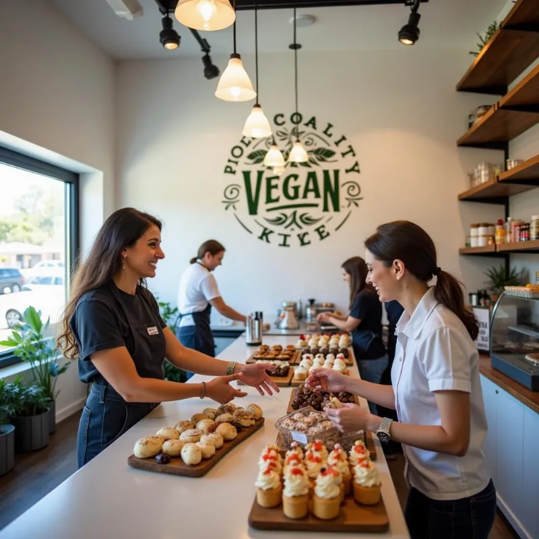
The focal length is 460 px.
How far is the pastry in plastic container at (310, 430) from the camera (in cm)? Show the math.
Edge pixels: (278, 434), (336, 428)
Physical size ≈ 18.7 cm
Size in pixels = √((336 - 278)² + (434 - 428)²) = 58 px
Depth = focal length · physical size / size in pixels = 460 · 18.7 / 58 = 148.3 cm
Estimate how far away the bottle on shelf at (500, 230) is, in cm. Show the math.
Edge pixels: (501, 219), (500, 243)
Physical size ≈ 20.6 cm
Size in pixels = √((501 - 500)² + (243 - 219)²) = 24 px
Depth = focal length · physical size / size in pixels = 460 · 20.6 / 24 = 394.8 cm
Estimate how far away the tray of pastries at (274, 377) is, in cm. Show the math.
Edge pixels: (237, 381), (290, 384)
Physical size ≈ 28.9 cm
Size in pixels = √((290 - 237)² + (384 - 381)²) = 53 px
Depth = focal length · physical size / size in pixels = 460 · 28.9 / 53 = 250.8 cm
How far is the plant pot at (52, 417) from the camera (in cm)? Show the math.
Edge pixels: (52, 401), (52, 433)
Physical size ≈ 26.8 cm
Size in pixels = 433 - 401 = 32 px
Depth = focal length · physical size / size in pixels = 460 · 26.8 / 32 = 385.2 cm
